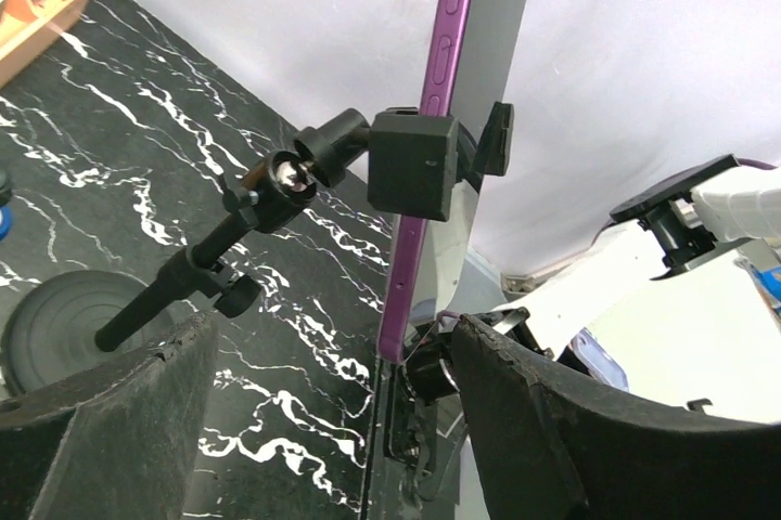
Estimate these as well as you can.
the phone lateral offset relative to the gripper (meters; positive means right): 0.038
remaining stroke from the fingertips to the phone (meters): 0.044
